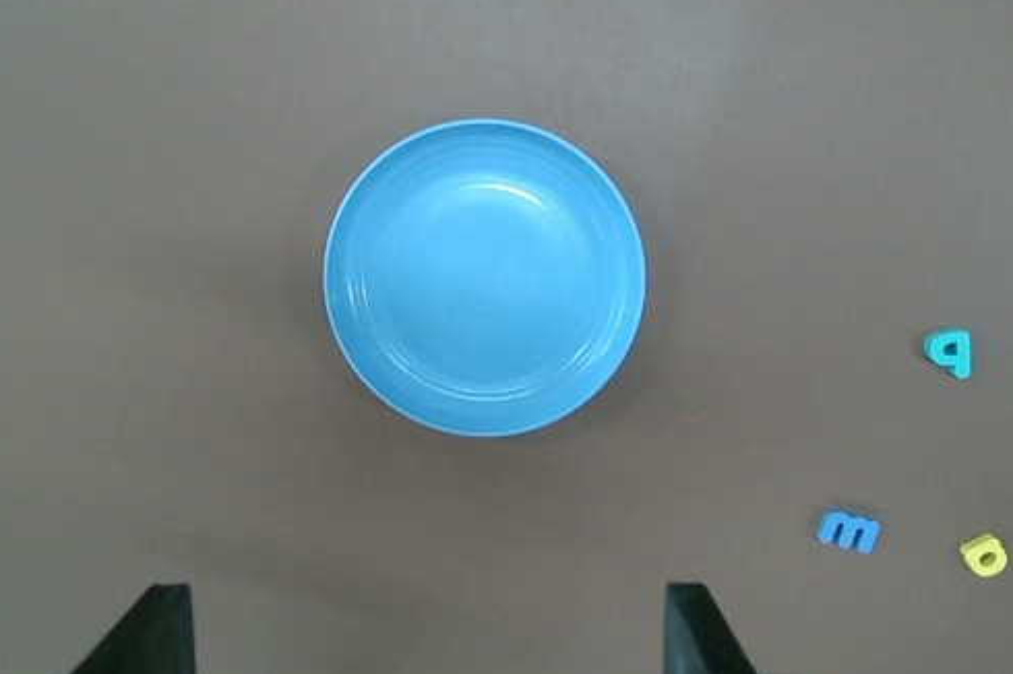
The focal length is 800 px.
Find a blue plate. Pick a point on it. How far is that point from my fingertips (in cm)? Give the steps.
Where the fingertips would meet: at (431, 601), depth ~ 16.4 cm
Blue plate: at (486, 259), depth ~ 50.6 cm
Ahead = object depth - fingertip depth = 50.6 - 16.4 = 34.2 cm
Right of the fingertips ~ 1.3 cm
Down from the fingertips ~ -8.7 cm
Total distance = sqrt(ahead**2 + right**2 + down**2) = sqrt(34.2**2 + 1.3**2 + (-8.7)**2) = 35.3 cm
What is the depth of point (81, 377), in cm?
53.9
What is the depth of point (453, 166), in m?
0.494
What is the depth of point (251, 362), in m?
0.533
